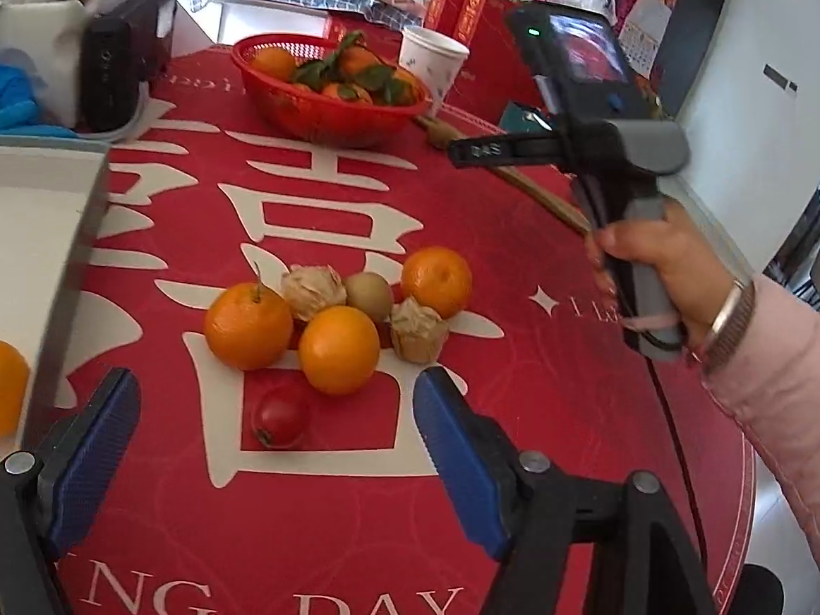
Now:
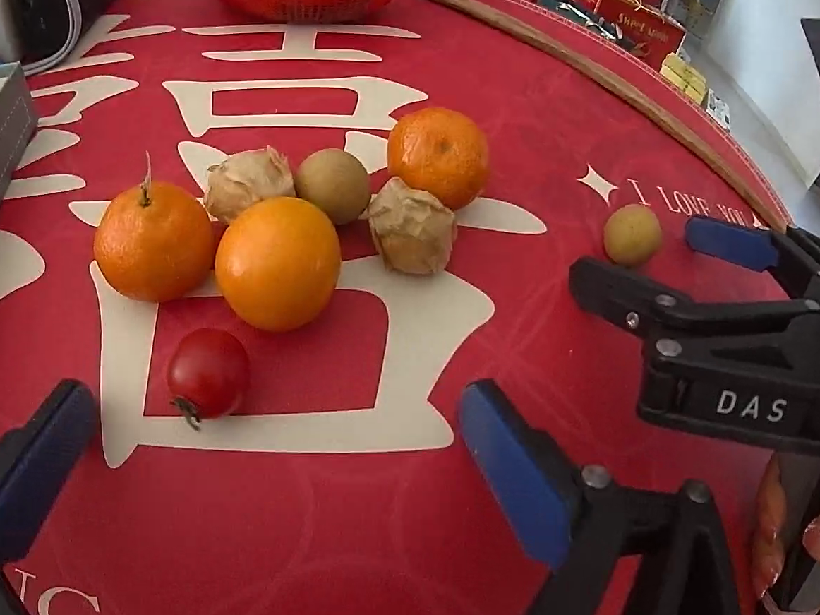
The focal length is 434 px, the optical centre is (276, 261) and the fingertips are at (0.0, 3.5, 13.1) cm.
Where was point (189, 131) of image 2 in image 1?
[248, 235]
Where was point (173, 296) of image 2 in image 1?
[260, 367]
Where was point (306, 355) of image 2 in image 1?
[348, 412]
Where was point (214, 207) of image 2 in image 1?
[290, 305]
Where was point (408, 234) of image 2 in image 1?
[419, 336]
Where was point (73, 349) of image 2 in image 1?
[174, 399]
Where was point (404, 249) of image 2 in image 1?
[414, 346]
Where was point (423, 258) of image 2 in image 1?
[427, 353]
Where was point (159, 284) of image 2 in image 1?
[256, 358]
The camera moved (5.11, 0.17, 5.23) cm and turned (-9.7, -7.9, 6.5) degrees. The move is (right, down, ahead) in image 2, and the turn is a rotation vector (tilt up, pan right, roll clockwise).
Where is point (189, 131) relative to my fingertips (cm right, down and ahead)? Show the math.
In image 1: (248, 235)
Lens distortion: small
Without the rotation = (248, 235) rotated by (9.7, 7.9, -6.5) degrees = (301, 160)
Disparity in x = 301 - 189 = 112 px
Pixels from centre = 301 - 276 = 25 px
Depth = (focal length × move right - pixels from centre × move ahead) / disparity = (434 × 5.11 - 25 × 5.23) / 112 = (2217.74 - 130.75) / 112 = 2086.99 / 112 = 18.6 cm
Right of the camera ≈ -3.9 cm
Down from the camera ≈ -5.9 cm
From the fingertips = (right, down, depth) - fingertips = (-3.9, -5.9, 18.6) - (0.0, 3.5, 13.1) = (-3.9, -9.4, 5.5) cm
Would the fingertips close on that exact spot? no
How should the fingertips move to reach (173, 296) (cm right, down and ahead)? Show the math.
In image 1: (260, 367)
Lens distortion: small
Without the rotation = (260, 367) rotated by (9.7, 7.9, -6.5) degrees = (327, 290)
Disparity in x = 327 - 173 = 154 px
Pixels from centre = 327 - 276 = 51 px
Depth = (focal length × move right - pixels from centre × move ahead) / disparity = (434 × 5.11 - 51 × 5.23) / 154 = (2217.74 - 266.73) / 154 = 1951.01 / 154 = 12.7 cm
Right of the camera = (x - centre x) × depth / focal length = (173 - 276) × 12.7 / 434 = -3.0 cm
Down from the camera = (y - centre y) × depth / focal length = (296 - 261) × 12.7 / 434 = 1.0 cm
From the fingertips = (right, down, depth) - fingertips = (-3.0, 1.0, 12.7) - (0.0, 3.5, 13.1) = (-3.0, -2.5, -0.4) cm
Would the fingertips close on that exact spot? no
